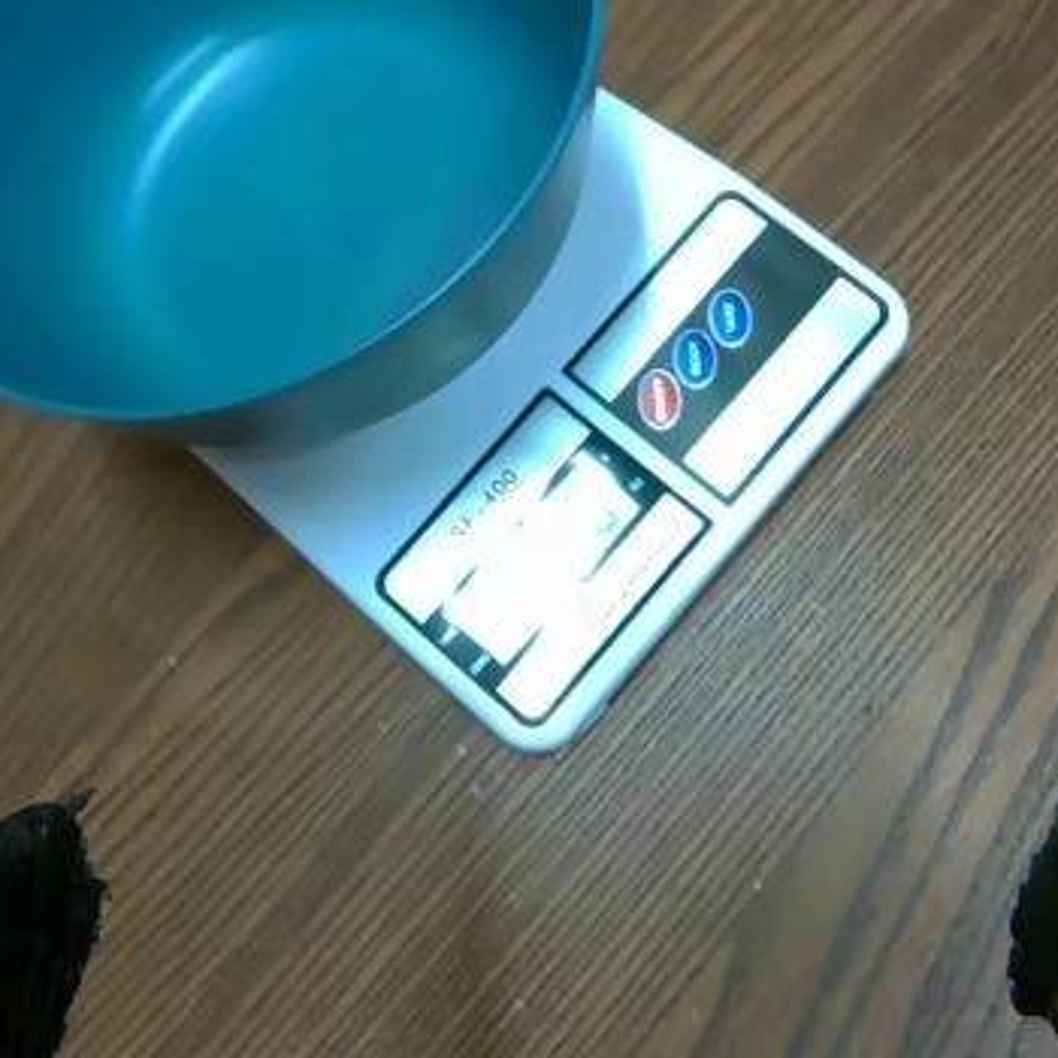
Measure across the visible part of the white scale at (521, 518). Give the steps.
Physical size ≈ 15.1 cm
Edges: (367, 616), (759, 191)
Apparent size = √((759 − 367)² + (616 − 191)²) = 578 px
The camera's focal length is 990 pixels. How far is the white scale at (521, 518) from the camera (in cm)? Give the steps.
Depth = focal length × physical size ÷ apparent size = 990 × 15.1 ÷ 578 = 25.9 cm
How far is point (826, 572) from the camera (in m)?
0.251
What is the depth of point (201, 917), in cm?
25.2
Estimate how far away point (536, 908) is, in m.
0.239
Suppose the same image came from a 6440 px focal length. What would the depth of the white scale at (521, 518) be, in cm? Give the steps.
Depth = focal length × physical size ÷ apparent size = 6440 × 15.1 ÷ 578 = 168.2 cm
